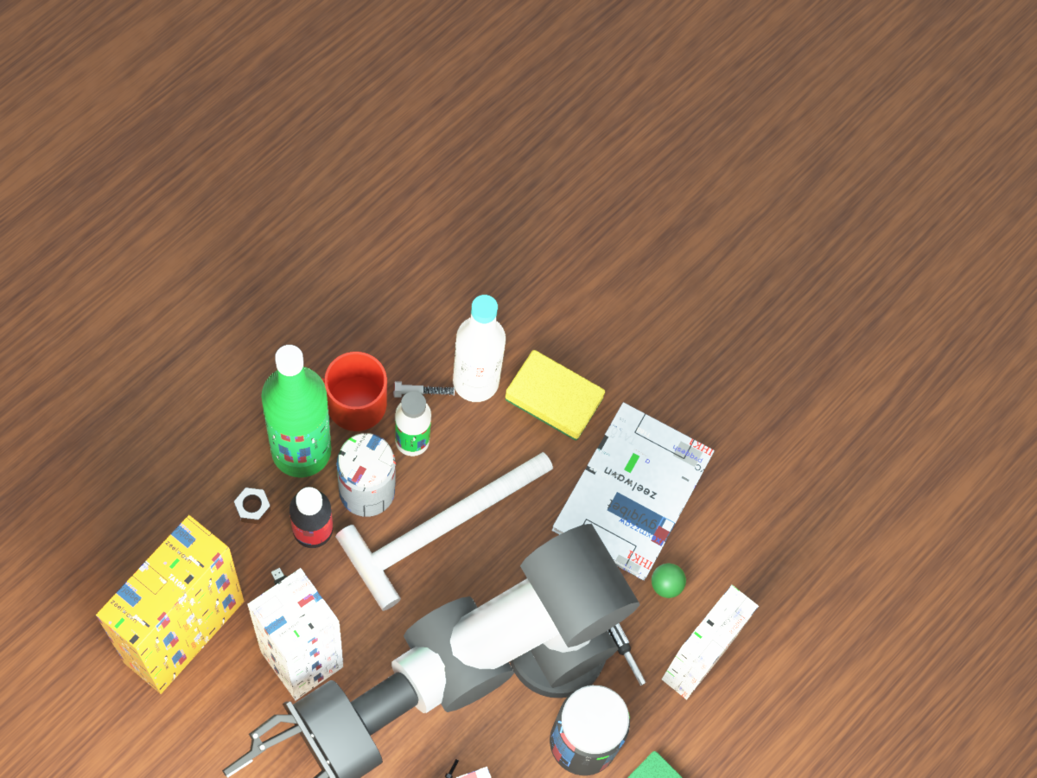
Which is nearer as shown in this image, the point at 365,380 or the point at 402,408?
the point at 402,408

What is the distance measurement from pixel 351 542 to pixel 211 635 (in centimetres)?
20.2

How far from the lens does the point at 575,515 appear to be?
2277 millimetres

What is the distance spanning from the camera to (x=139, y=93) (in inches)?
97.53

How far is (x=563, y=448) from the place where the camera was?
2.327 meters

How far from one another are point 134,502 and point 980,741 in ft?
3.551

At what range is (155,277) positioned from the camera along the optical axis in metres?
2.378

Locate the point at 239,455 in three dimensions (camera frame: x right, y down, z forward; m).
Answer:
(-0.352, 0.083, 2.295)

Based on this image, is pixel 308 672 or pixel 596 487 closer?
pixel 308 672

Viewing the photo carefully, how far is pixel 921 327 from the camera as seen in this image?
2.425 meters

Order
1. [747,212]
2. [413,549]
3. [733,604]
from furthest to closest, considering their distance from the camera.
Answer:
[747,212]
[413,549]
[733,604]

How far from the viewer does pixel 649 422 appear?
2330 millimetres

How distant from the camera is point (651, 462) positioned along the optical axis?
7.580 ft

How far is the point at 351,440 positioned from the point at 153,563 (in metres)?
0.299

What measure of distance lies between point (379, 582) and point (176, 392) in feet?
1.207

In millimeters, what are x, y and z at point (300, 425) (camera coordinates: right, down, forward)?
(-254, 43, 2120)

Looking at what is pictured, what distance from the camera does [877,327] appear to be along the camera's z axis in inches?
95.29

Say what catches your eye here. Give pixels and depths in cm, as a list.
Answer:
- bottle (311, 518): 217.0 cm
- book (635, 487): 229.6 cm
